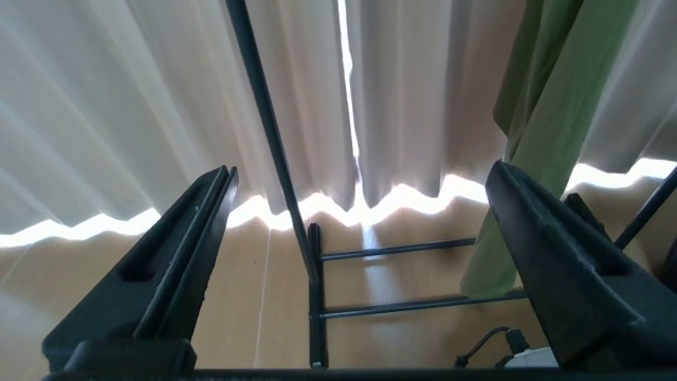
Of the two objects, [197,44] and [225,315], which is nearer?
[197,44]

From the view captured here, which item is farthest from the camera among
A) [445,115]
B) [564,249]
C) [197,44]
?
[445,115]

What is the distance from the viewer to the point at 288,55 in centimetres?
70.0

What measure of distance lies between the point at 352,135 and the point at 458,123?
28.0cm

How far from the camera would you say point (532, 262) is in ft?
0.355

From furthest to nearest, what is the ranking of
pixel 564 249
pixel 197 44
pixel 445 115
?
pixel 445 115 > pixel 197 44 > pixel 564 249

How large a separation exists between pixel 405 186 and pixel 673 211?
69.4 centimetres

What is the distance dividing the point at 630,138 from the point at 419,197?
560 mm

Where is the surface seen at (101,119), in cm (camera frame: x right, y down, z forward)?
(-53.6, -16.9, 77.9)

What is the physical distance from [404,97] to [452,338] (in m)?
0.574

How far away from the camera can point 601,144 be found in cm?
88.8

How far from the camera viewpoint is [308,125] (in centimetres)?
83.3

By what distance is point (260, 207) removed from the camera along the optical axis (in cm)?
105.3

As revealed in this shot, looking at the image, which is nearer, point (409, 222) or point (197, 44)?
point (197, 44)

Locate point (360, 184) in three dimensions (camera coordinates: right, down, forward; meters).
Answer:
(0.072, -0.024, 0.995)

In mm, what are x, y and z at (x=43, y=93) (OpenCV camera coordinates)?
(-637, -218, 744)

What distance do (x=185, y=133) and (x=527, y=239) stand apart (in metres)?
0.867

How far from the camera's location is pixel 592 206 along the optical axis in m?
0.963

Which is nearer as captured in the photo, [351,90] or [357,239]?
[351,90]

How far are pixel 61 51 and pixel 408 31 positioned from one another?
2.259ft

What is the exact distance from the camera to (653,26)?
676 mm

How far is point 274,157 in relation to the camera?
59.7cm

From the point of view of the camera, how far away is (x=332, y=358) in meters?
0.795
